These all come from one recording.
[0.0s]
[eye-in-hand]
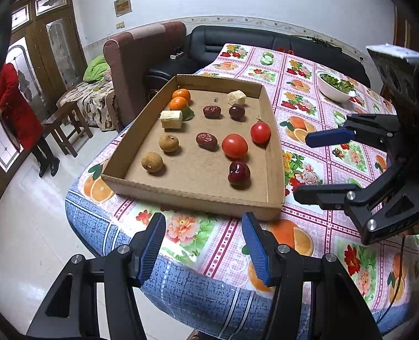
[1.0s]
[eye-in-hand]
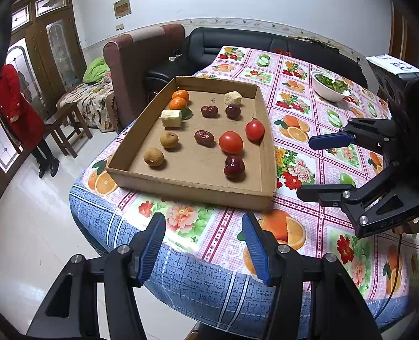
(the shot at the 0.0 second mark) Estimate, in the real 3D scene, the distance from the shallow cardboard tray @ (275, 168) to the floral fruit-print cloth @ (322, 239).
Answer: 0.112 m
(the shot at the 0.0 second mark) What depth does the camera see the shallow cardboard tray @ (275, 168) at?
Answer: 0.203 m
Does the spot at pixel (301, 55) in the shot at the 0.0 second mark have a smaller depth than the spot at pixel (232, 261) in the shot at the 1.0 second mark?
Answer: nope
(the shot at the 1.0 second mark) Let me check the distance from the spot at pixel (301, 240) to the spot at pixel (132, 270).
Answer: 0.185 m
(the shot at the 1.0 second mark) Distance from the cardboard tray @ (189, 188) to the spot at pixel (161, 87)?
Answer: 1.350 m
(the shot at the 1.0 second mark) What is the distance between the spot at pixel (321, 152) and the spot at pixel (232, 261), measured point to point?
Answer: 0.256 m
